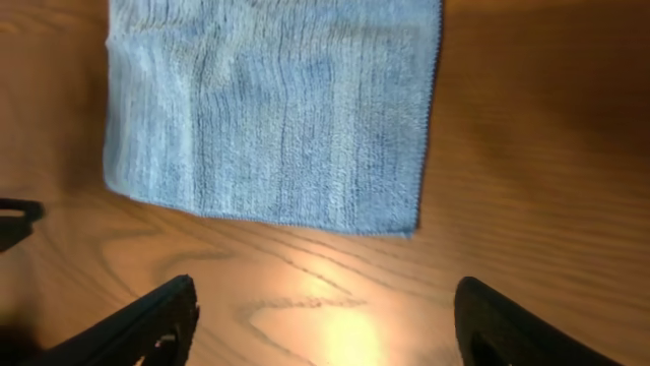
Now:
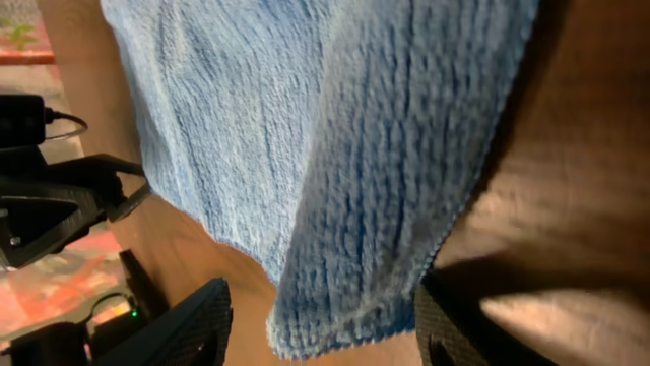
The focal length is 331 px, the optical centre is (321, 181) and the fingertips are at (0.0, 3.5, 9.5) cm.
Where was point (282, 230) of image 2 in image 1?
[284, 190]
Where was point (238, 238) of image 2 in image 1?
[229, 208]
